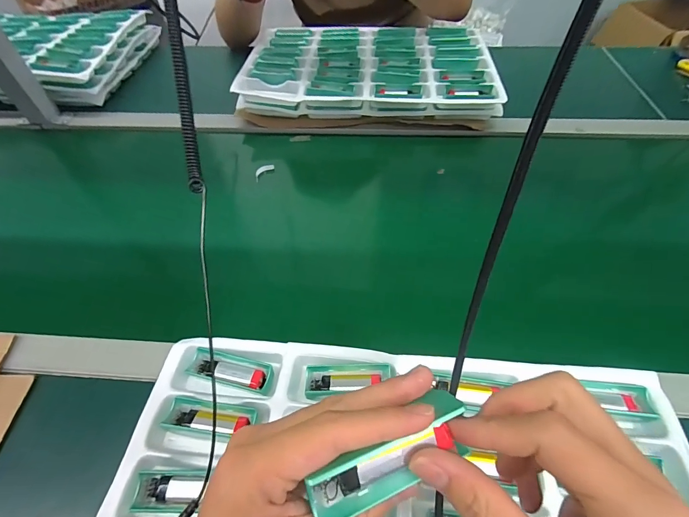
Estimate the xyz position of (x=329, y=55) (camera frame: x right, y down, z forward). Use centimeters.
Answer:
(-2.8, -38.2, 65.3)

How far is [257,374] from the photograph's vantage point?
0.332 metres

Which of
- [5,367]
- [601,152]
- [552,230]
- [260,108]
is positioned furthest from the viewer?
[552,230]

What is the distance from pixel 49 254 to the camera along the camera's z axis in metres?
0.955

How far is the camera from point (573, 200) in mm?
1043

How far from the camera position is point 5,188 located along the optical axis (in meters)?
0.862

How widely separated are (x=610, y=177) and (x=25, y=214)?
1.536m

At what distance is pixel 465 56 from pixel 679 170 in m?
0.566

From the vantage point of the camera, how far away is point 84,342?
0.425 metres

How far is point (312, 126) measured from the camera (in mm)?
621

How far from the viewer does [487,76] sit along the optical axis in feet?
1.934

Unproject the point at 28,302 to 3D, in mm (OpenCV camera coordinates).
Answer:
(-852, 120, 935)

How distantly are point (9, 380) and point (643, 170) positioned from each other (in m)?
1.223

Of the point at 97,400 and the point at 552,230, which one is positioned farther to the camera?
the point at 552,230

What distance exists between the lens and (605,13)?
5.479ft

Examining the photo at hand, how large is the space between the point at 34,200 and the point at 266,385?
0.938 meters

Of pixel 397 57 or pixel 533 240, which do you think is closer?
pixel 397 57

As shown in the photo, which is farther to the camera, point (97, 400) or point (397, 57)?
point (397, 57)

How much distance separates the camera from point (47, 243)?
94.2 centimetres

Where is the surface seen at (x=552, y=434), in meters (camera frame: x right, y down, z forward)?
(0.081, 0.069, 0.136)

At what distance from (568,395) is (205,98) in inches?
36.38

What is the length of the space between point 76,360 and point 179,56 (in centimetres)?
38.3

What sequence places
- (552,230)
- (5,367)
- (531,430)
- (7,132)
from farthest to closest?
1. (552,230)
2. (7,132)
3. (5,367)
4. (531,430)
